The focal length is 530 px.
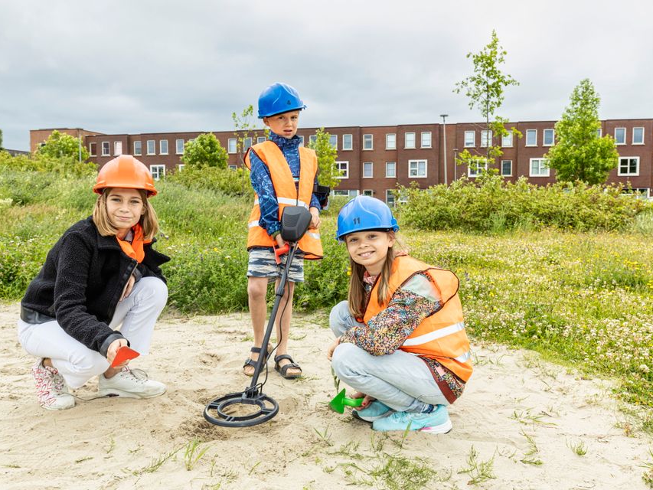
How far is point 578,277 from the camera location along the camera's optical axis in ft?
20.3

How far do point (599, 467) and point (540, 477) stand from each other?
0.32m

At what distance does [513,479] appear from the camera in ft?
7.51

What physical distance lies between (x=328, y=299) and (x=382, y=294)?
2.92m

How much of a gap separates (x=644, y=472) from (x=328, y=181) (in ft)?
108

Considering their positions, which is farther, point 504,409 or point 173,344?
point 173,344

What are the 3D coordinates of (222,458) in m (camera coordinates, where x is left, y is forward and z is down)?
(0.48, 2.45, 0.99)

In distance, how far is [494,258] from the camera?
762 cm

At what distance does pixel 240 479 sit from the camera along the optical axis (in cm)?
228

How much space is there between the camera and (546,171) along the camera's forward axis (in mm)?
43111

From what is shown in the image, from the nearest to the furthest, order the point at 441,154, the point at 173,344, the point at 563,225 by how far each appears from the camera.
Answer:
1. the point at 173,344
2. the point at 563,225
3. the point at 441,154

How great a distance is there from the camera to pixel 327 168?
3395 centimetres

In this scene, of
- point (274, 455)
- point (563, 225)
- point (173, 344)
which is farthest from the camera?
point (563, 225)

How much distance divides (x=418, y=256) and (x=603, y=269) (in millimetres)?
2469

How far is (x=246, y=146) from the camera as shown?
155 feet

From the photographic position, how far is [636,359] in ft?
11.8

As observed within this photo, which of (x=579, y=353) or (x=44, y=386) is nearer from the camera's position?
(x=44, y=386)

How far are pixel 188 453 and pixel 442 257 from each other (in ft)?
19.1

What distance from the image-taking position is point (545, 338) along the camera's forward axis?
4.34 m

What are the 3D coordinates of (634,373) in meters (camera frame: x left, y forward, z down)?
(-2.04, 3.45, 0.85)

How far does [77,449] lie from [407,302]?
68.9 inches

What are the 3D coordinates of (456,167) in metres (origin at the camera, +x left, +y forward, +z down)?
(-11.08, 44.61, -6.61)

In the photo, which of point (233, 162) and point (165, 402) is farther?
point (233, 162)
